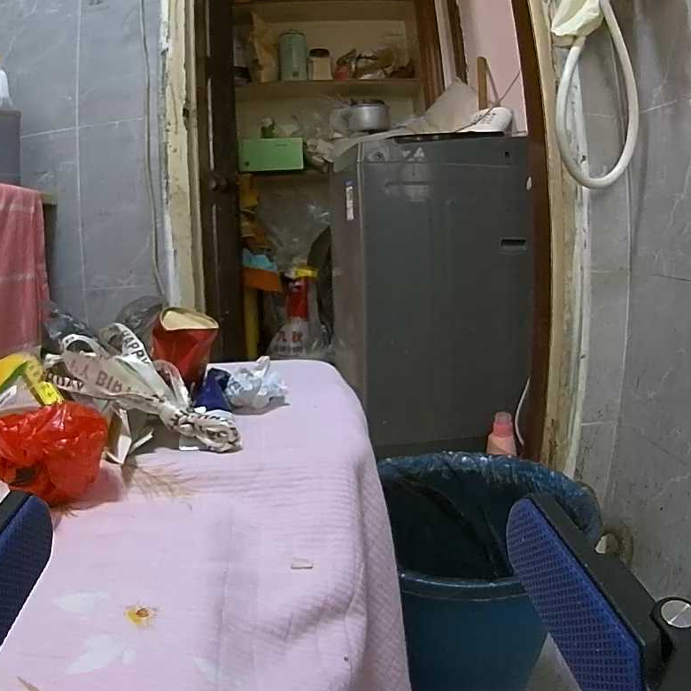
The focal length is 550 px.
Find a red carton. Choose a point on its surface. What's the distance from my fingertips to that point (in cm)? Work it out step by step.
Where the fingertips would meet: pixel (277, 487), depth: about 12.9 cm
Red carton: pixel (183, 342), depth: about 43.8 cm
Ahead = object depth - fingertip depth = 43.8 - 12.9 = 30.9 cm
Right of the fingertips: about -7.3 cm
Down from the fingertips: about -3.2 cm
Straight-line distance = sqrt(ahead^2 + right^2 + down^2) = sqrt(30.9^2 + (-7.3)^2 + (-3.2)^2) = 31.9 cm
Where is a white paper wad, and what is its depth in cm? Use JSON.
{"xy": [257, 386], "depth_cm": 45.0}
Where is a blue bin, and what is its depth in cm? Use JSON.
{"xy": [474, 588], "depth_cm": 35.5}
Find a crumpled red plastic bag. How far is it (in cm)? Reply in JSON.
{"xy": [49, 448], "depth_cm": 29.2}
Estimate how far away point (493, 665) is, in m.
0.40
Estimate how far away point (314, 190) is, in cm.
205.3
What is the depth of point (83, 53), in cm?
85.3
